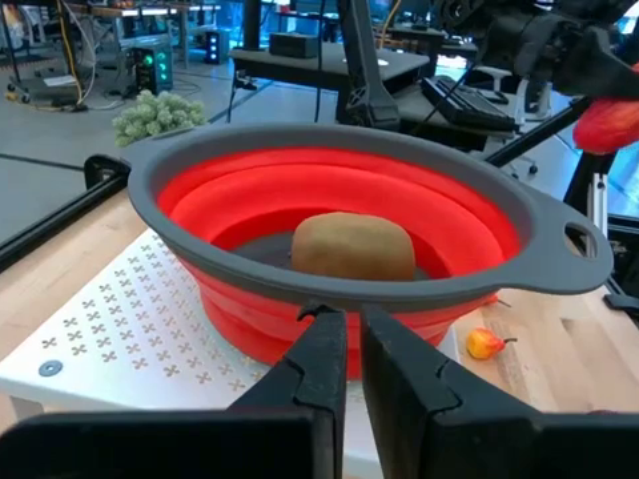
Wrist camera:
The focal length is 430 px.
depth reading for pixel (33, 152) = 3.060 m
distance from camera to pixel (4, 233) = 2.097 m
more remote of pixel (631, 89) and pixel (469, 319) = pixel (469, 319)
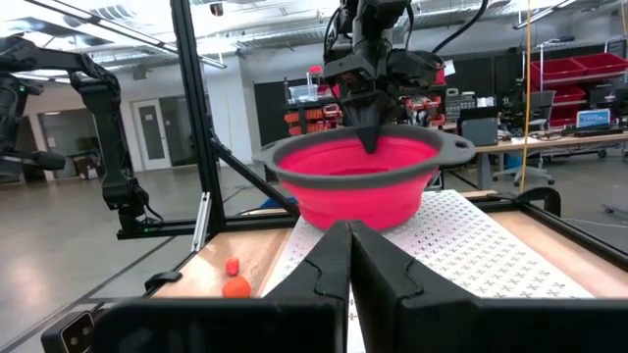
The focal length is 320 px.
depth reading for pixel (355, 197) = 0.294 m
distance from camera to pixel (80, 218) = 4.302 m
more remote of pixel (507, 42) and pixel (74, 252) = pixel (507, 42)
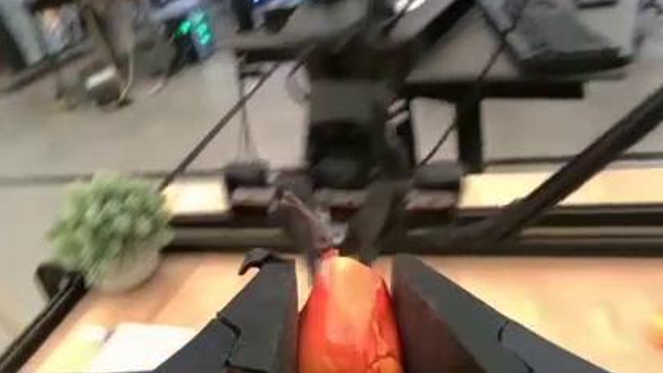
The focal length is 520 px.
depth reading for pixel (219, 91) = 4.284 m
distance from camera to pixel (40, 151) = 3.754 m
more remote of pixel (321, 84) and pixel (237, 10) = pixel (237, 10)
